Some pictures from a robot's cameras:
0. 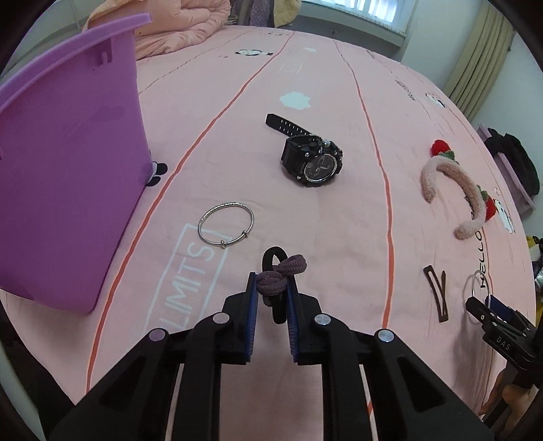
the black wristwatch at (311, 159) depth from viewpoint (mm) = 199
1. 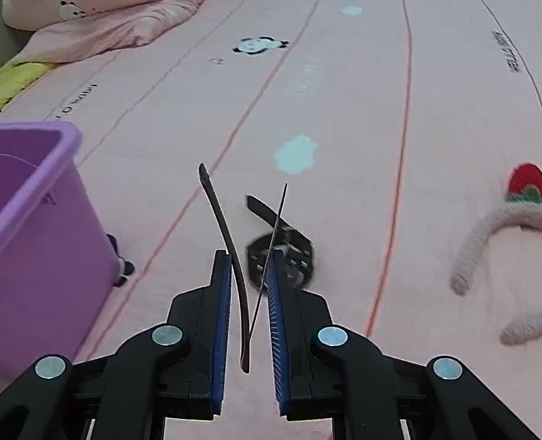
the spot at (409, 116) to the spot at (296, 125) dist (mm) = 176
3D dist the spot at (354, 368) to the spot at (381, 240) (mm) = 336
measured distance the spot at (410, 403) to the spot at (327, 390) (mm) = 18
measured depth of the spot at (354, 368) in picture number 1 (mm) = 71
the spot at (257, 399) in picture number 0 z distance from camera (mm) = 118
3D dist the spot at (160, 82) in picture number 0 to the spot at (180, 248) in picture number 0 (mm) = 459
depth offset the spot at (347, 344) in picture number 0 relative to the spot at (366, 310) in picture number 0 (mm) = -99
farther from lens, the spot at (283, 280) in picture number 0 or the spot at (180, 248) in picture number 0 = spot at (180, 248) in picture number 0
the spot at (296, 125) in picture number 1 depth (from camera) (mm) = 551
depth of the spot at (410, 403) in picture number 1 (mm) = 68
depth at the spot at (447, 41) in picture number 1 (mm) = 668
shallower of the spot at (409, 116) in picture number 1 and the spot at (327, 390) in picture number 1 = spot at (327, 390) in picture number 1
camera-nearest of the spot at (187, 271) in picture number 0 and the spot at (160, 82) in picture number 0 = spot at (187, 271) in picture number 0
